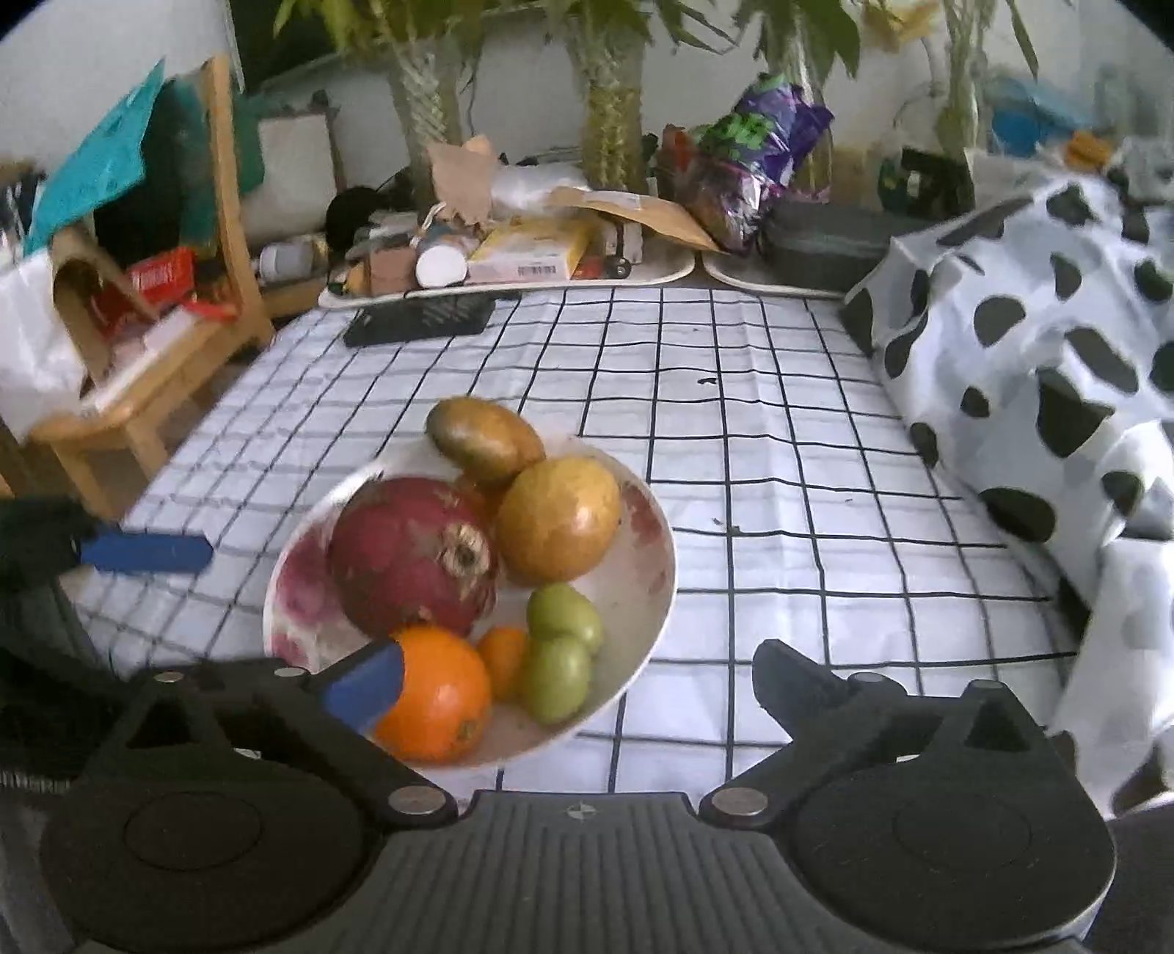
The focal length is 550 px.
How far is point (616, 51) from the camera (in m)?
0.44
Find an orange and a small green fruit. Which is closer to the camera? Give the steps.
Orange: pixel (438, 720), depth ≈ 17.8 cm
Small green fruit: pixel (556, 610), depth ≈ 22.7 cm
Comparison: 17.8 < 22.7
Closer to the camera: orange
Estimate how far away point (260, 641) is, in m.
0.26
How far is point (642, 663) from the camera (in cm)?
20.3
